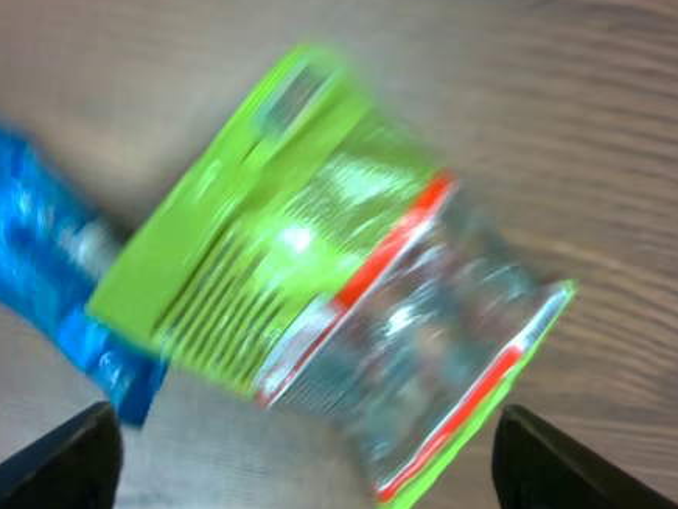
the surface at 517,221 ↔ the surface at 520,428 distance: 18.2 cm
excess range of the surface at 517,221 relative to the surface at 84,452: 17.5 cm
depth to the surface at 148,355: 20.0 cm
